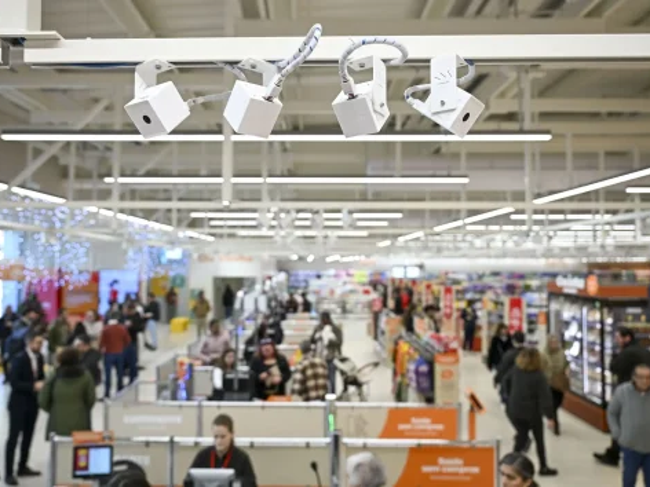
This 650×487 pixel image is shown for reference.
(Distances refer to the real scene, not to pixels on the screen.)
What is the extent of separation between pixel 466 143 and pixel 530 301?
12.3 metres

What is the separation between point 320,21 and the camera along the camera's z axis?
530 cm

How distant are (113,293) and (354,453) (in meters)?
17.6

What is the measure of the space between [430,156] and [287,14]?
5.55m

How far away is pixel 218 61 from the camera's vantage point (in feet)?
9.04

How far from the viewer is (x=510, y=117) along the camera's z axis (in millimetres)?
11499

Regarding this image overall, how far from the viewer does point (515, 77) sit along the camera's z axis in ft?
27.0

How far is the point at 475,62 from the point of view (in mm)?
2838

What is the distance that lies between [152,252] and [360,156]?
13270 millimetres

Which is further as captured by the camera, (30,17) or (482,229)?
(482,229)

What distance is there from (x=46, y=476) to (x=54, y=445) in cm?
276

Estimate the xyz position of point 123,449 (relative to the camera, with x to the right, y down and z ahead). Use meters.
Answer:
(-1.51, 1.54, 5.30)

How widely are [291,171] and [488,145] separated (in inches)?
160

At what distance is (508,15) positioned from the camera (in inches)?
286

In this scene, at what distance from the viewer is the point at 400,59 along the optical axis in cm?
261

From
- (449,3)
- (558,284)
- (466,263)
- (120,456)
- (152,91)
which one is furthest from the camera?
(466,263)

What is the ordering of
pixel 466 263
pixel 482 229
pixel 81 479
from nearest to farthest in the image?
pixel 81 479
pixel 482 229
pixel 466 263

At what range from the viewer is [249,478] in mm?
4540

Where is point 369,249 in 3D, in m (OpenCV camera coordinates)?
(1.47, 0.20, 23.63)

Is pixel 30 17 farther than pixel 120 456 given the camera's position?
No

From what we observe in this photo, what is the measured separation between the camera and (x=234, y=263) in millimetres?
26239

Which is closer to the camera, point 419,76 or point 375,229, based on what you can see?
point 419,76

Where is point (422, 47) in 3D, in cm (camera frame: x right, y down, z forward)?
(37, -75, 275)
